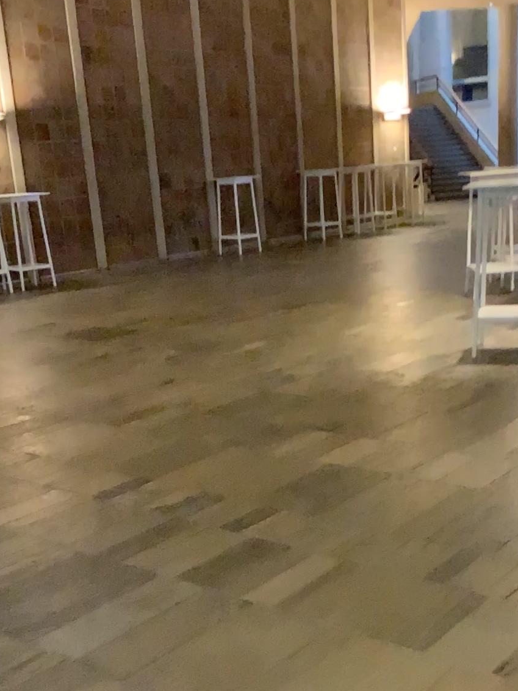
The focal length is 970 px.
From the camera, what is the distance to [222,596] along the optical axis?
11.0 ft

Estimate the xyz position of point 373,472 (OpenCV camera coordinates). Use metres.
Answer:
(0.54, 0.60, 4.54)

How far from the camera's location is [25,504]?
4399 mm

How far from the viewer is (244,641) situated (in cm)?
302

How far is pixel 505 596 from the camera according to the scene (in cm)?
319

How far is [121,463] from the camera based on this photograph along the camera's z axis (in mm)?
4882

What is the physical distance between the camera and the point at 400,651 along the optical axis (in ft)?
9.50

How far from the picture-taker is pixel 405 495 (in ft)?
13.8

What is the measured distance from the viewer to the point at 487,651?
112 inches

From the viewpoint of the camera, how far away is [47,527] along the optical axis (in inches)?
162
